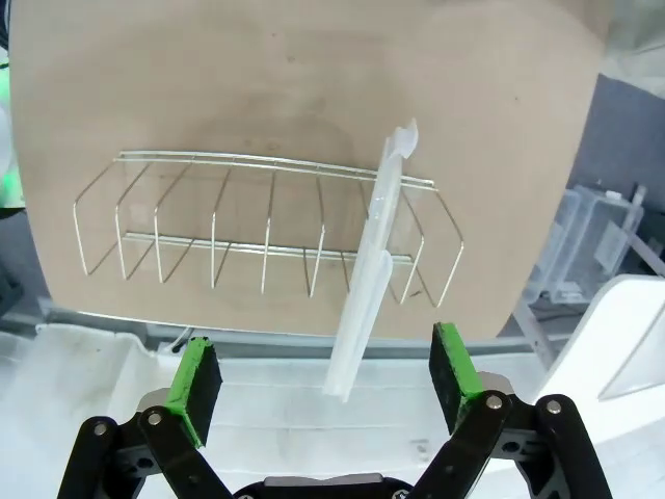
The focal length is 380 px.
How far off is the spot at pixel x=618, y=90 from the spot at pixel x=334, y=52? Give it in millimetres. Answer in a sentence.
The actual distance between the spot at pixel x=334, y=52 and the spot at pixel x=618, y=90 is close to 1525 mm.

Estimate the depth separation of the spot at pixel x=48, y=239 relative to the spot at pixel x=334, y=52. Give it in millimetres. Answer in a sentence.
Measured from the camera, the spot at pixel x=48, y=239 sits behind the spot at pixel x=334, y=52 by 63 mm.

Do you think the spot at pixel x=600, y=105 or the spot at pixel x=613, y=262 is closer to the camera? Answer in a sentence.
Measured from the camera, the closer of the spot at pixel x=600, y=105 and the spot at pixel x=613, y=262 is the spot at pixel x=600, y=105.

the spot at pixel x=587, y=417 further than 300 mm from cam
Yes.

How long would a straight line from the spot at pixel x=600, y=105 to the spot at pixel x=48, y=239 be? Give it in millimetres. Answer in a sentence.
Between the spot at pixel x=600, y=105 and the spot at pixel x=48, y=239, the distance is 1715 mm.

